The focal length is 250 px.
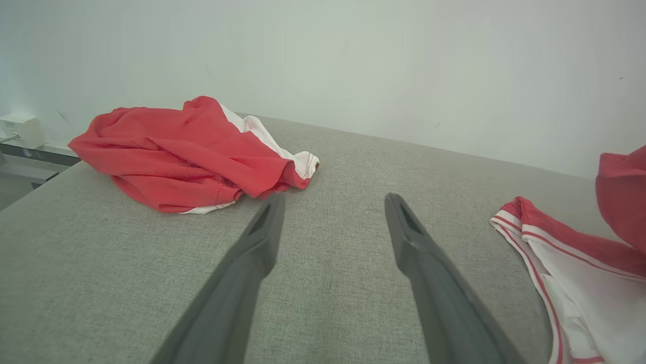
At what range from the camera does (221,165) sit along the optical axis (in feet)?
0.782

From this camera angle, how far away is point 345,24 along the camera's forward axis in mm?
546

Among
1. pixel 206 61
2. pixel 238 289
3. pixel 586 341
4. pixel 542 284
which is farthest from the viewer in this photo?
pixel 206 61

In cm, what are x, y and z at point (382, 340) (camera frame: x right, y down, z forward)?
(4.2, 11.2, 16.9)

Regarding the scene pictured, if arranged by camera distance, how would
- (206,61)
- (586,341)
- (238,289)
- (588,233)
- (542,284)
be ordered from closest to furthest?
(238,289) → (586,341) → (542,284) → (588,233) → (206,61)

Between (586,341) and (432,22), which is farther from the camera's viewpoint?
(432,22)

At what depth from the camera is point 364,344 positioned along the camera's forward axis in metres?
0.166

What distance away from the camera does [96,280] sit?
17.5 centimetres

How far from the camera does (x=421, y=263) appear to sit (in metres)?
0.075

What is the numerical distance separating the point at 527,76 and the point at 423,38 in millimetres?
264

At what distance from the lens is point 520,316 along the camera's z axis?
0.193 m

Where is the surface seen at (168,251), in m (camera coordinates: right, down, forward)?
(-0.127, 0.057, 0.202)

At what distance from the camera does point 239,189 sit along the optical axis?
23.1cm

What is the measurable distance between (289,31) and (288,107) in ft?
0.545

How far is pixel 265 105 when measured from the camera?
0.643 meters

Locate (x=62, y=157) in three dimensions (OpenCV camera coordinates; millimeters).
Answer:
(-799, -76, 740)

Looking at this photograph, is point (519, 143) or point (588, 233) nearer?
point (588, 233)

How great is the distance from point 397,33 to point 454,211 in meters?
0.441

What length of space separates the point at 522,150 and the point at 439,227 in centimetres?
58.3

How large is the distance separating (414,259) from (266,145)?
10.19 inches

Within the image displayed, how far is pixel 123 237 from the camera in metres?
0.208

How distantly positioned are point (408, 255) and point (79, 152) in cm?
31.6
